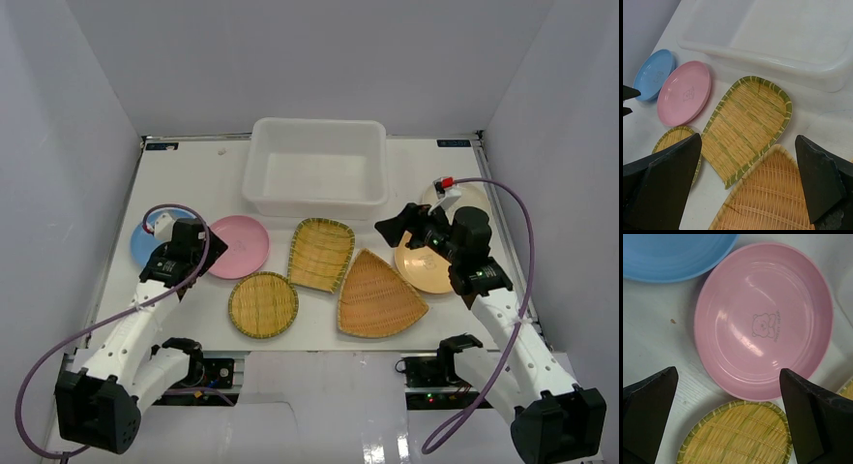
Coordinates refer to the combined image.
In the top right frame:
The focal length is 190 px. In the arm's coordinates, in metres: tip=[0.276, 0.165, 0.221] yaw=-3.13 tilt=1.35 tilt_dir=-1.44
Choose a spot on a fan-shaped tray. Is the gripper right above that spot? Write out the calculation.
Fan-shaped tray: at (767, 196)
Where the gripper would land: (809, 172)
Offset right in the picture ≈ -0.071 m
Offset up in the picture ≈ -0.037 m
Picture right, in the arm's axes = (cos(yaw), sin(yaw)) = (cos(-3.13), sin(-3.13)) = (-1.000, -0.012)
Picture up, in the arm's axes = (-sin(yaw), cos(yaw)) = (0.012, -1.000)
Move = offset right × picture right + offset up × picture up = -0.071 × (-1.000, -0.012) + (-0.037) × (0.012, -1.000) = (0.071, 0.038) m
New position = tip + move = (0.276, 0.165) + (0.071, 0.038) = (0.347, 0.203) m
Distance to move = √(0.071² + 0.038²) = 0.081 m
Lined up (within 0.02 m)? 0.081 ≥ 0.02, so no
